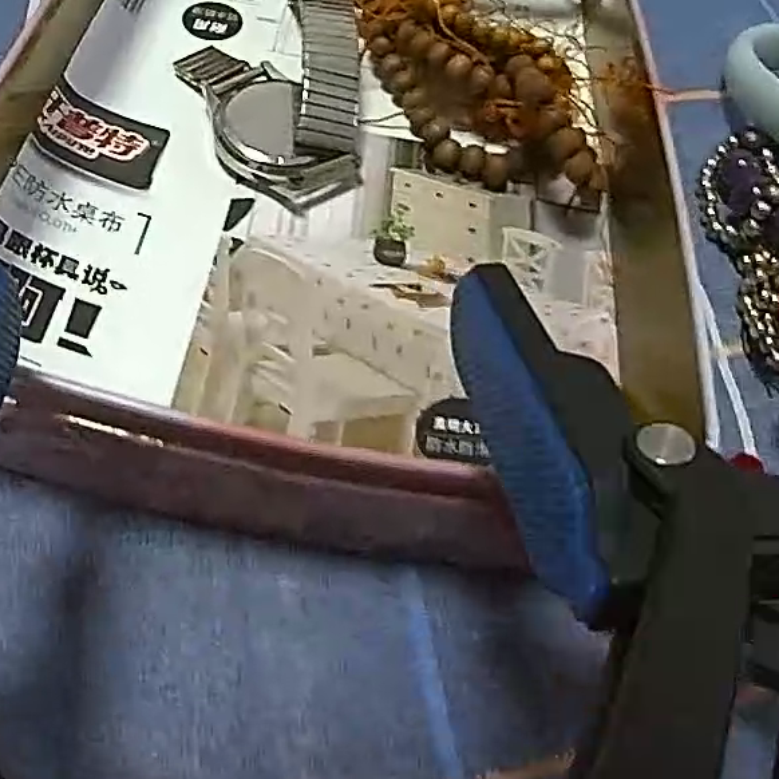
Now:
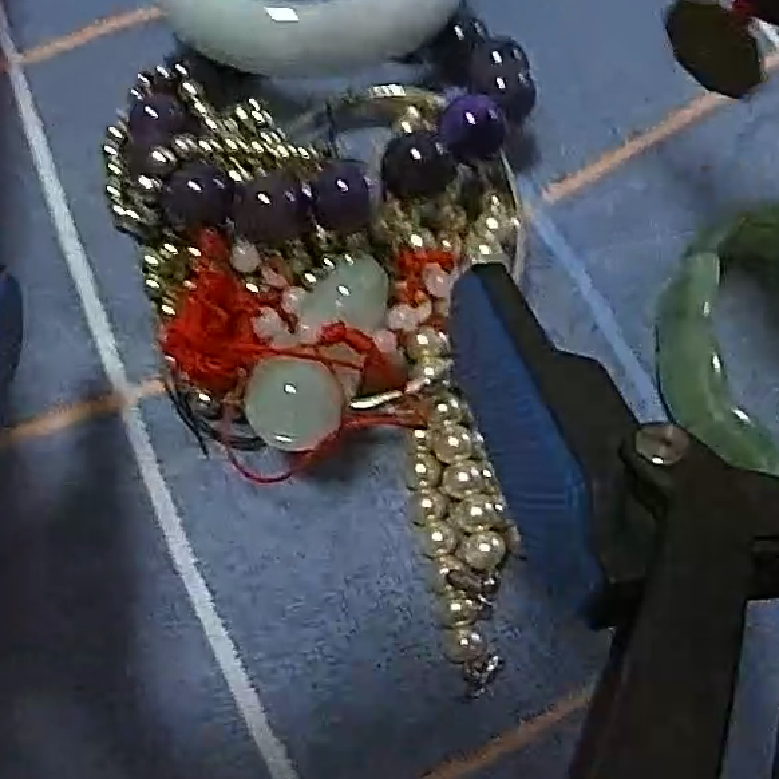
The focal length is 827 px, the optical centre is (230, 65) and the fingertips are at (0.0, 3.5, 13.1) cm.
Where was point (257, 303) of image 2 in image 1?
out of view
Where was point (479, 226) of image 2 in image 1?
out of view
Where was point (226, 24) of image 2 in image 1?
out of view
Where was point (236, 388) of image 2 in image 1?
out of view
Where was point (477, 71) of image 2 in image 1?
out of view
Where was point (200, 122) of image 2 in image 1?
[773, 177]
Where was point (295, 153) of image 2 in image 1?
out of view
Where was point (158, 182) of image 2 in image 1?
[764, 211]
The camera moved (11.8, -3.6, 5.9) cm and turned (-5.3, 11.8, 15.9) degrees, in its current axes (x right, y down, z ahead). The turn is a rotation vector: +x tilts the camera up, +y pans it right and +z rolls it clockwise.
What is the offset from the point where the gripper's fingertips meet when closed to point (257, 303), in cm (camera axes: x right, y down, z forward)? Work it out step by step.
Same point in image 1: out of view, so can't triangulate
Depth by eye ≈ 13.5 cm
Right of the camera = (x − centre x) × depth / focal length = (257 − 230) × 13.5 / 827 = 0.4 cm
Down from the camera = (y − centre y) × depth / focal length = (303 − 65) × 13.5 / 827 = 3.9 cm
Offset = (right, down, depth) − fingertips = (0.4, 3.9, 13.5) − (0.0, 3.5, 13.1) = (0.4, 0.4, 0.4) cm
If I closed now, would that point be between the fingertips? yes
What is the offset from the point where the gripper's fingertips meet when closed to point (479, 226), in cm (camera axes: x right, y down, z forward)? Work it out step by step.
Same point in image 1: out of view, so can't triangulate
Depth by eye ≈ 14.5 cm
Right of the camera ≈ 4.6 cm
Down from the camera ≈ 3.0 cm
Offset = (right, down, depth) − fingertips = (4.6, 3.0, 14.5) − (0.0, 3.5, 13.1) = (4.6, -0.5, 1.4) cm
If I closed now, would that point be between the fingertips? maybe
